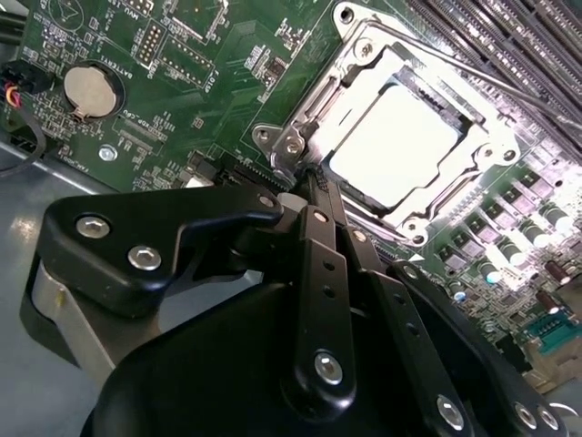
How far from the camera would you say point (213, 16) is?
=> 5.2 inches.
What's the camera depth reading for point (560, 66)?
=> 5.5 inches.
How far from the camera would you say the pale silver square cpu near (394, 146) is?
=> 5.9 inches.
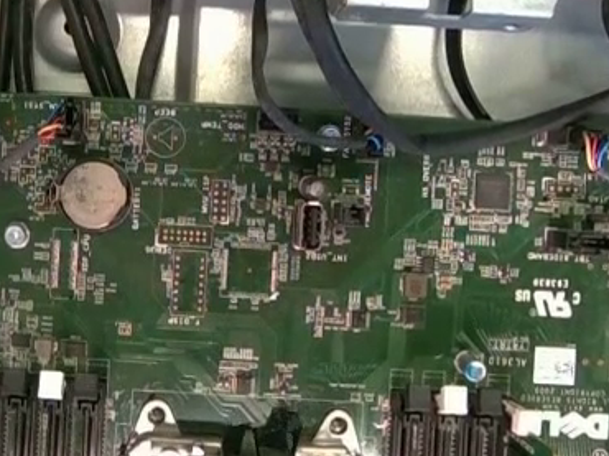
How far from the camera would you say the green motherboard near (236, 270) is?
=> 8.0 inches.
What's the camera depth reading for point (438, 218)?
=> 8.3 inches.
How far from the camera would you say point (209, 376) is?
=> 8.0 inches.
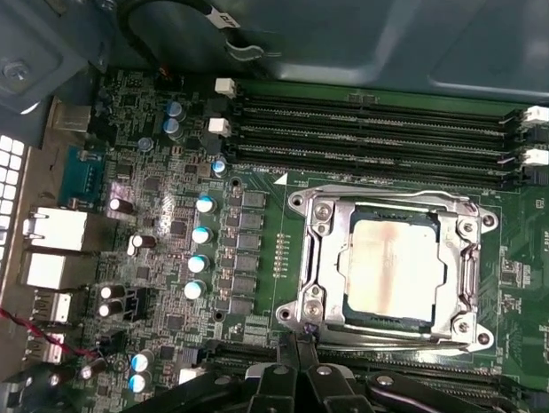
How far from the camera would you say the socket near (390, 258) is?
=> 6.5 inches.
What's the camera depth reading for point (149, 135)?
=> 7.3 inches.
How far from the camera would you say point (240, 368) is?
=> 6.4 inches.
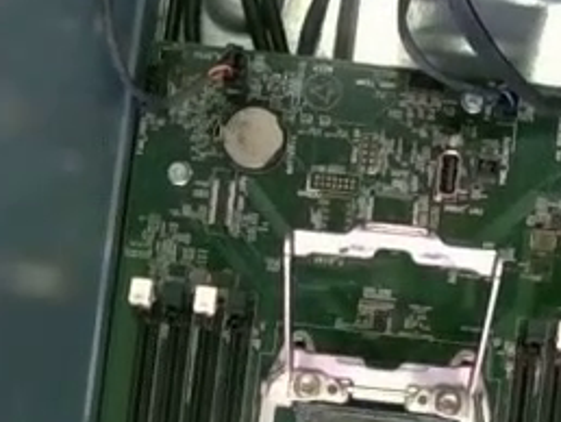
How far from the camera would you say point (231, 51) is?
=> 11.1 inches.
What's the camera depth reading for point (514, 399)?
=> 10.8 inches.
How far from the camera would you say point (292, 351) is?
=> 10.5 inches.
